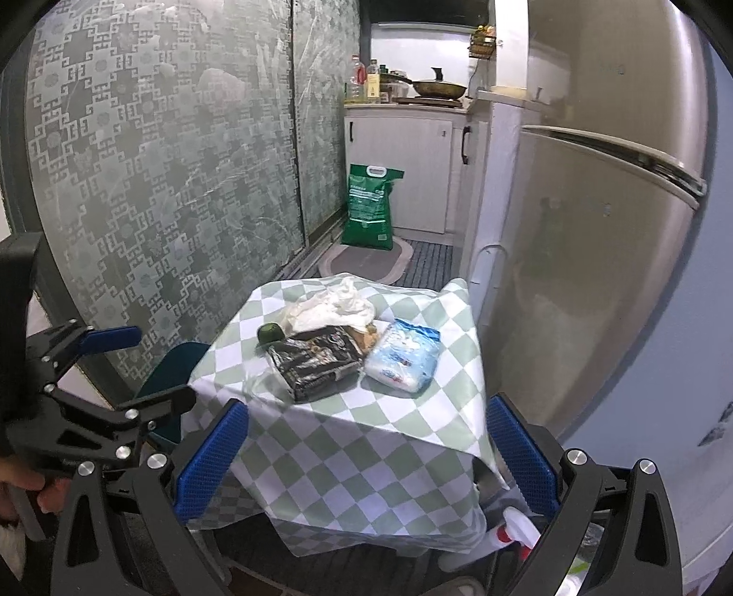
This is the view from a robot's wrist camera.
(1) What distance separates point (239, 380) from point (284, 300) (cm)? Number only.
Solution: 13.4
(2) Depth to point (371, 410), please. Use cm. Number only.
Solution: 23.4
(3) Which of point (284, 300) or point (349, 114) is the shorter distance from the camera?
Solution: point (284, 300)
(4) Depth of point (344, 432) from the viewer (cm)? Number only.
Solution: 21.9
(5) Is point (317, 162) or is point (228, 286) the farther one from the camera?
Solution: point (317, 162)
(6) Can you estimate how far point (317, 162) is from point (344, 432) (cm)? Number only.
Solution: 128.4
